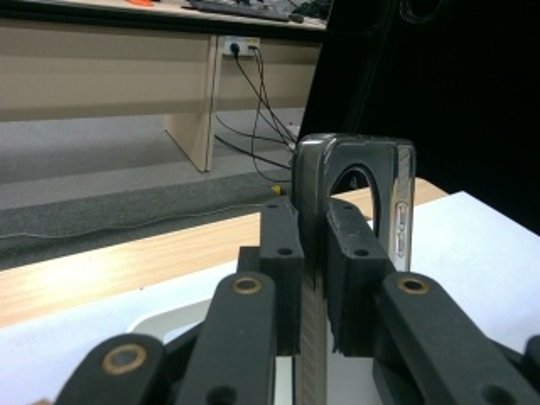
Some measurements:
The range from the camera to the spot at pixel 368,326 is 0.080 metres.
For the spot at pixel 355,19 versus the spot at pixel 81,137, closer to the camera is the spot at pixel 355,19.
Of the spot at pixel 265,358 and the spot at pixel 71,215, nearest the camera position is the spot at pixel 265,358.
